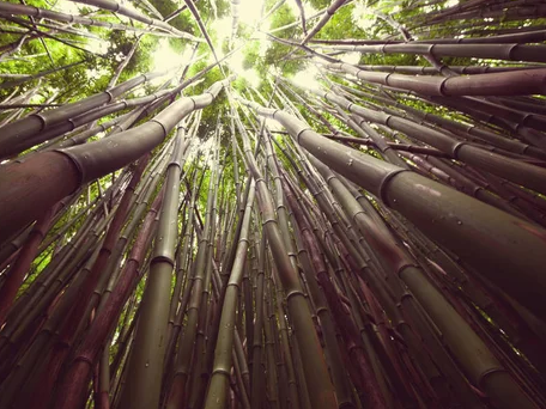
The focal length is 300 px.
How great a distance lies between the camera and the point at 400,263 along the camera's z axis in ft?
3.63

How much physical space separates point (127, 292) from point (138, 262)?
0.16 m

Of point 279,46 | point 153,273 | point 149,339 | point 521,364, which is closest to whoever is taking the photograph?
point 149,339

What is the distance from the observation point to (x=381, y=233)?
4.04 feet

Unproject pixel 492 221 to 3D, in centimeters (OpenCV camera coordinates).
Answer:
(41, 3, 61)

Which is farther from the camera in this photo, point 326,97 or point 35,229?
point 326,97

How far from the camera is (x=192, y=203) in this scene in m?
1.99

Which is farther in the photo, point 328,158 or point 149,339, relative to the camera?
point 328,158

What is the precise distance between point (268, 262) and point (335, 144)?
120cm

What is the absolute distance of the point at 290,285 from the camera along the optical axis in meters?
1.12

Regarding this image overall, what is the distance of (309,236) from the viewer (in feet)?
5.92

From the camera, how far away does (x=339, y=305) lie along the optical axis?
1.39 m

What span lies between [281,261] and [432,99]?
142 centimetres

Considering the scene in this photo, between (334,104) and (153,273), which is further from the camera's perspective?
(334,104)

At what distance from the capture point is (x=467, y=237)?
62 cm

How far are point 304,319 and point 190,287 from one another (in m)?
0.71

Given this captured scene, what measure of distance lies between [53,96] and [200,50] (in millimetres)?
1886

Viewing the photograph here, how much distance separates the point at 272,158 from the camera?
2189mm

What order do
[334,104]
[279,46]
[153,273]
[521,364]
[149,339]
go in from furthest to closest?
[279,46] → [334,104] → [521,364] → [153,273] → [149,339]

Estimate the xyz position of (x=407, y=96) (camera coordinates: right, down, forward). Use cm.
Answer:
(127, -104, 292)

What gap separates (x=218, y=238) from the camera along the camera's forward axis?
2319 mm

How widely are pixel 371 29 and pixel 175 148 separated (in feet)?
9.46

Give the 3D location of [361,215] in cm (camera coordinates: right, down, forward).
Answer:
(37, 5, 133)
